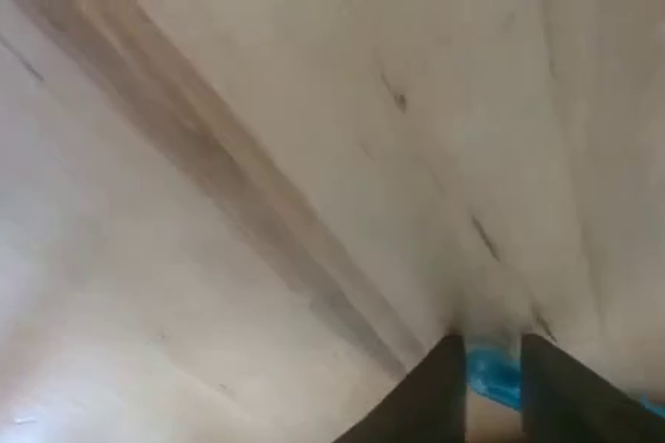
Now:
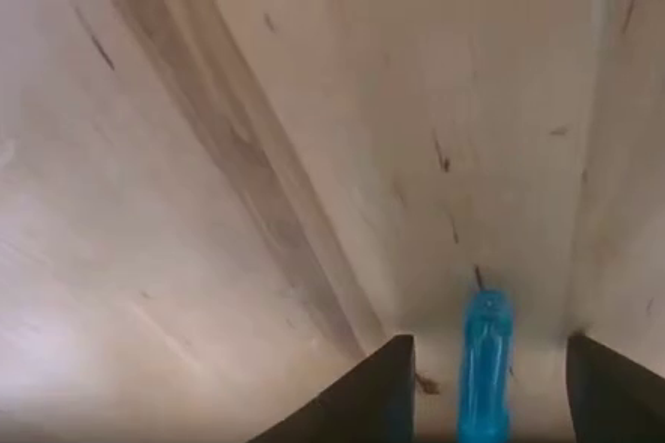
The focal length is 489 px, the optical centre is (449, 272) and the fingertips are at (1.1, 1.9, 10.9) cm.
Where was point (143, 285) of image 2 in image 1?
[159, 328]
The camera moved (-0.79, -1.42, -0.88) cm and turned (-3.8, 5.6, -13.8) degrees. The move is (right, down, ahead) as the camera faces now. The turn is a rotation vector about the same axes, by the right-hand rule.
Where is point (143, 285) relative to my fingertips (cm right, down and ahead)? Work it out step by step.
Match in image 1: (159, 328)
Lens distortion: small
Without the rotation = (159, 328) rotated by (3.8, -5.6, 13.8) degrees = (89, 217)
Disparity in y = 217 − 285 = -68 px
Pixels from centre = 217 − 272 = -55 px
Depth = (focal length × move down − pixels from centre × move ahead) ÷ disparity = (489 × (-1.42) − (-55) × (-0.88)) ÷ (-68) = (-694.38 − 48.4) ÷ (-68) = -742.78 ÷ (-68) = 10.9 cm
Right of the camera = (x − centre x) × depth ÷ focal length = (143 − 449) × 10.9 ÷ 489 = -6.8 cm
Down from the camera = (y − centre y) × depth ÷ focal length = (285 − 272) × 10.9 ÷ 489 = 0.3 cm
Offset = (right, down, depth) − fingertips = (-6.8, 0.3, 10.9) − (1.1, 1.9, 10.9) = (-7.9, -1.6, 0.0) cm
Would closing now pinch that exact spot? no
